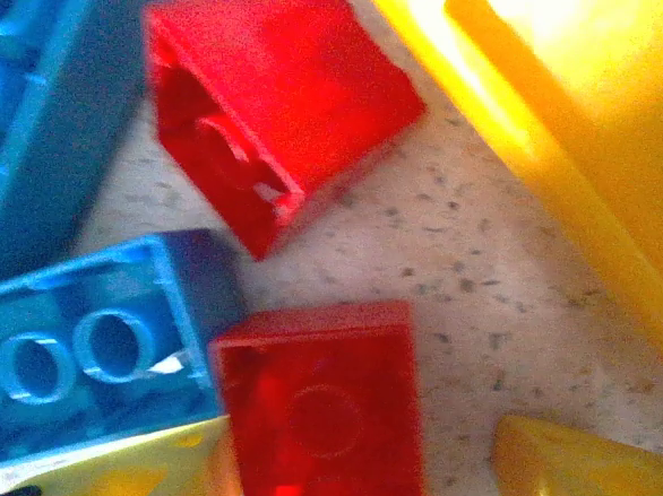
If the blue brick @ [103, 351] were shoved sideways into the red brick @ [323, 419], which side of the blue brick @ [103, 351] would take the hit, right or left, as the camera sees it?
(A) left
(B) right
(B)
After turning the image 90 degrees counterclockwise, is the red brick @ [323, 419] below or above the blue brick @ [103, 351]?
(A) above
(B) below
(A)
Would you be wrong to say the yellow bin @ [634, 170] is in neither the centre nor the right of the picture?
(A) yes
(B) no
(A)
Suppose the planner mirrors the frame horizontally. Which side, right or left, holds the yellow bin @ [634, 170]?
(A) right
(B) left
(B)
